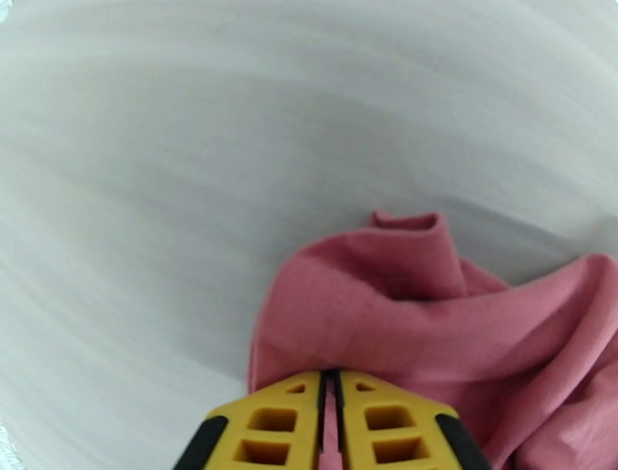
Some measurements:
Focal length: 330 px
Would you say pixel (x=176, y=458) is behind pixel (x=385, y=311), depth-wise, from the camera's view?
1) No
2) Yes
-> 2
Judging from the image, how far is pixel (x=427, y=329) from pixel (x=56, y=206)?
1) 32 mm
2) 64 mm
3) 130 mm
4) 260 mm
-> 3
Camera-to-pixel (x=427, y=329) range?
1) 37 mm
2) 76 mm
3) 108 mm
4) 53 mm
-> 2
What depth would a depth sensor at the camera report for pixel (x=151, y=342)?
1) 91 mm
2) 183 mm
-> 1
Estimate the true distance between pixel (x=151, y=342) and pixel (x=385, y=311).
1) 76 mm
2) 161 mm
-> 1
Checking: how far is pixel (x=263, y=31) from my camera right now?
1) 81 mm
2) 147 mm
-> 1
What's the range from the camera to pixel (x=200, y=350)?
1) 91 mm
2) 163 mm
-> 1
